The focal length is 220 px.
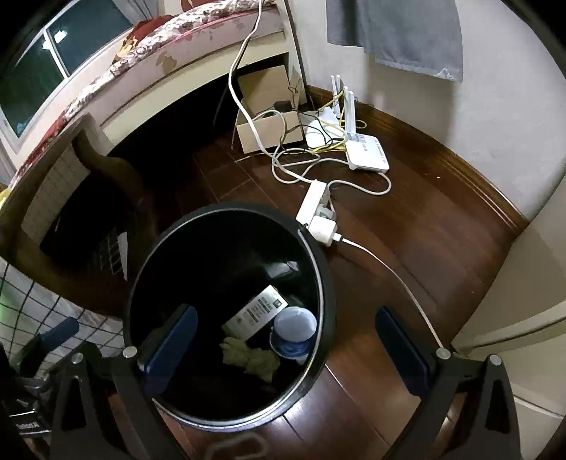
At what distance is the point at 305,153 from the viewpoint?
613mm

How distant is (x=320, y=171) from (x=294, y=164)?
0.275ft

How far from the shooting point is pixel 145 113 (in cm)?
49.6

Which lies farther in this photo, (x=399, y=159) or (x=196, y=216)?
(x=399, y=159)

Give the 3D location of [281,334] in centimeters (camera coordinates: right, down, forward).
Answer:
(-0.5, 13.9, 31.5)

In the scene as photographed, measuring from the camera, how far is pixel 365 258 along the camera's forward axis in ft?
1.392

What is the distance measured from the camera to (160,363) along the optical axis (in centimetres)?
6.6

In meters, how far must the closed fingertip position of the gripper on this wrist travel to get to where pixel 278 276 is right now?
0.251

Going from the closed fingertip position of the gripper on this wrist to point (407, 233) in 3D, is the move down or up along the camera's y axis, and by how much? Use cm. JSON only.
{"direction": "up", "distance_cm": 6.0}

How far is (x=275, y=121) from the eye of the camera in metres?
0.580

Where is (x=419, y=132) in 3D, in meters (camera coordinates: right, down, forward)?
(0.383, -0.315, 0.470)

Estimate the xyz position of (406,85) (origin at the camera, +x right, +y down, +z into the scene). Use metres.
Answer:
(0.327, -0.425, 0.397)

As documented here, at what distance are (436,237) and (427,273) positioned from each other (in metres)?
0.095

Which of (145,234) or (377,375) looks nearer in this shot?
(377,375)

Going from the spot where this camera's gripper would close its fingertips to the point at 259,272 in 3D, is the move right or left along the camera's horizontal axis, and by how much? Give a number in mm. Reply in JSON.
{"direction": "left", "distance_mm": 45}

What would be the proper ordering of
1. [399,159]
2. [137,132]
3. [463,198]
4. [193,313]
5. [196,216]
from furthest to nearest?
[137,132] → [399,159] → [463,198] → [196,216] → [193,313]

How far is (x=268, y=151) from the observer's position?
0.660 metres

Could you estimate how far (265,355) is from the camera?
34.4cm

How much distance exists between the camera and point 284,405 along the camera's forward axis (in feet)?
0.421

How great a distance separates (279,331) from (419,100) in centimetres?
63.8

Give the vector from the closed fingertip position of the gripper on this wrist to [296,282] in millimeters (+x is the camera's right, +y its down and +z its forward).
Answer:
(20, 31, 245)

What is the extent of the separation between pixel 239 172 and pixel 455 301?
0.678 m

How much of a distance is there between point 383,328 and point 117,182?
0.714 metres

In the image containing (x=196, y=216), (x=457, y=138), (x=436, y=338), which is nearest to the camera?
(x=196, y=216)

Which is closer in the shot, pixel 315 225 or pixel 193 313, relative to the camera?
pixel 193 313

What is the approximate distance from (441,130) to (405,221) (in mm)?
284

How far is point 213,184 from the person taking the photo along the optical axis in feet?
2.134
